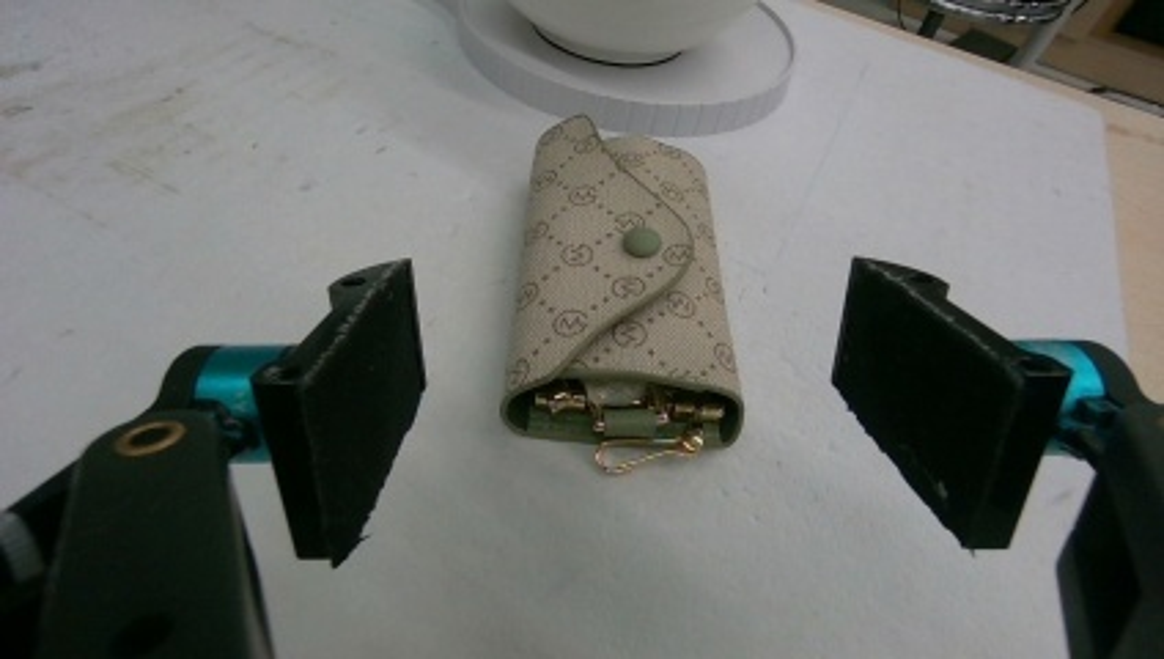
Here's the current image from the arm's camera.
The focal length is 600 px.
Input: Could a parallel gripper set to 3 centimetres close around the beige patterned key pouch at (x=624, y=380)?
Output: no
